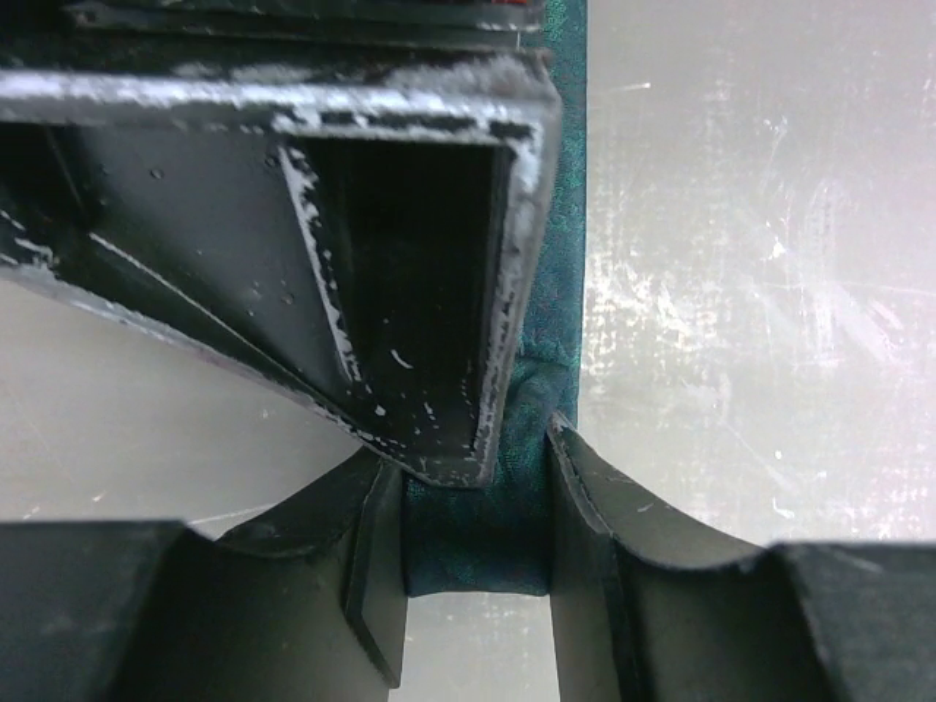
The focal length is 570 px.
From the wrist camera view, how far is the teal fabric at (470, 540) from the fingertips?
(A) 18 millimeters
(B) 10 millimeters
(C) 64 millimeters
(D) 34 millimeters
D
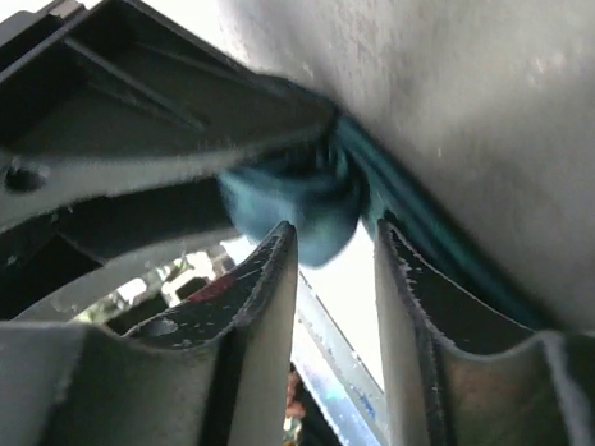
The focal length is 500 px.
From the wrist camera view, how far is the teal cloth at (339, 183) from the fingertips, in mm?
14 millimeters
